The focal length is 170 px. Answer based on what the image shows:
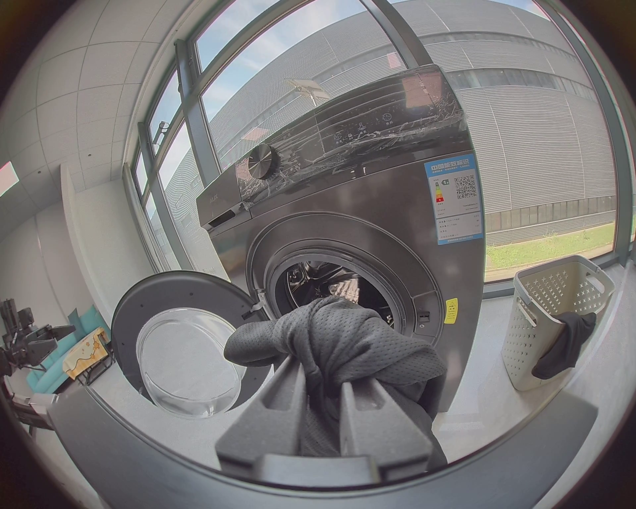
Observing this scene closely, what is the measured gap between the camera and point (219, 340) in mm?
336

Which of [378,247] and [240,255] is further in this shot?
[240,255]

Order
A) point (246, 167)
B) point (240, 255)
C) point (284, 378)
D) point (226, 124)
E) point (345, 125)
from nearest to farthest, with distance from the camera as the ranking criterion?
point (284, 378)
point (345, 125)
point (246, 167)
point (240, 255)
point (226, 124)

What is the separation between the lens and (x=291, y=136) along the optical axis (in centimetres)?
23.4

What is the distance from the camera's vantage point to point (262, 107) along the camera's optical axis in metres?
0.905

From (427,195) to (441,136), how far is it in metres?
0.076

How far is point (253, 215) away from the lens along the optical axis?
327mm

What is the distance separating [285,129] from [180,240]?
8.939 ft

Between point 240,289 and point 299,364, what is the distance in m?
0.397

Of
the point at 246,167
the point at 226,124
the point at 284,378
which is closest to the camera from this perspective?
the point at 284,378

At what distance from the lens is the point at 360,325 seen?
0.072 meters

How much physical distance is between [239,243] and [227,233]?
46 millimetres

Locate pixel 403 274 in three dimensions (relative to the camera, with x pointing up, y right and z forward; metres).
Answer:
(-0.033, 0.135, 0.257)

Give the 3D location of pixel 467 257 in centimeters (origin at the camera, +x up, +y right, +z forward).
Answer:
(-0.5, 20.9, 19.6)

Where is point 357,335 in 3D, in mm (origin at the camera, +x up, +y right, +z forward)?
(-34, 16, 68)

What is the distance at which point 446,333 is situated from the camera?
0.831ft

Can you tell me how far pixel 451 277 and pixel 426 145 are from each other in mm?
186

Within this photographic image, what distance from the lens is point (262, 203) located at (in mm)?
304

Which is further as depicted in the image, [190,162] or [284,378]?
[190,162]

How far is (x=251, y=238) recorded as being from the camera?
36.0cm

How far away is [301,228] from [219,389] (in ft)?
1.569

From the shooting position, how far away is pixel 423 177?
0.608ft

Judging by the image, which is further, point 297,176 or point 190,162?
point 190,162
